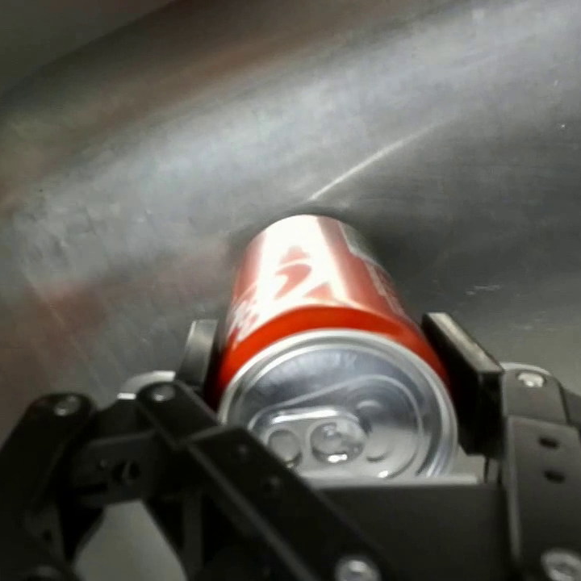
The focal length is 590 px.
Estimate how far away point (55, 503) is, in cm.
10.0
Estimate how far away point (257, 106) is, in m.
0.212
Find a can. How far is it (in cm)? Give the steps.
Location: (328, 384)
Endpoints: (227, 325), (443, 377)
Apparent size = sqrt((443 - 227)^2 + (377 - 325)^2) = 222 px
Real size: about 5.3 cm
Depth = focal length * real size / apparent size = 590 * 5.3 / 222 = 14.1 cm
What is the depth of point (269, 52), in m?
0.205
